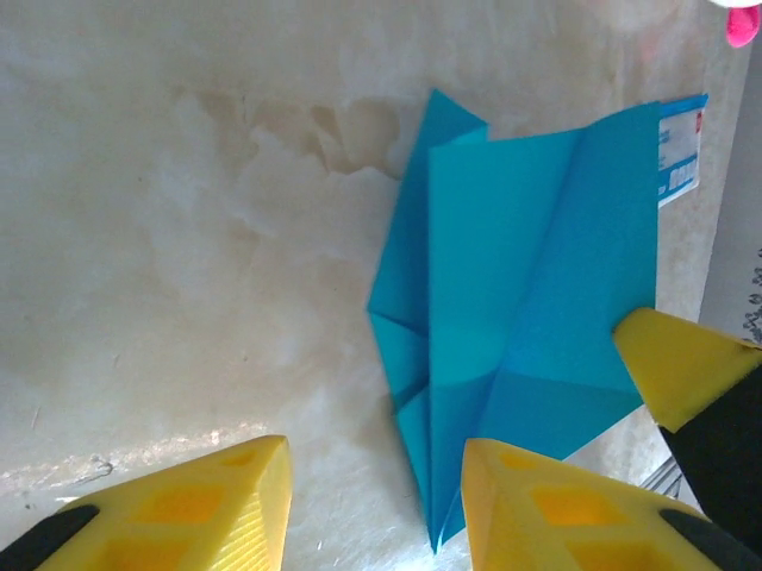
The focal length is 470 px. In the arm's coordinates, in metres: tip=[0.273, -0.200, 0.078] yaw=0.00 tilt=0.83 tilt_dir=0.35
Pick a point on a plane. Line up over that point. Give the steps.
Plane: pixel (525, 308)
Where the gripper would land: (217, 372)
Gap right in the image ≈ 0.109 m
Gap up in the image ≈ 0.008 m
Image right, in the arm's axes = (cos(yaw), sin(yaw)) = (cos(0.00), sin(0.00)) = (1.000, 0.000)
Image up, in the arm's axes = (-sin(yaw), cos(yaw)) = (0.000, 1.000)
Move = gap right × image right + gap up × image up = 0.109 × (1.000, 0.000) + 0.008 × (0.000, 1.000) = (0.109, 0.008) m
New position = tip + move = (0.273, -0.200) + (0.109, 0.008) = (0.382, -0.192) m
Length of the move = √(0.109² + 0.008²) = 0.109 m
Already lined up (within 0.02 m)? 0.109 ≥ 0.02, so no
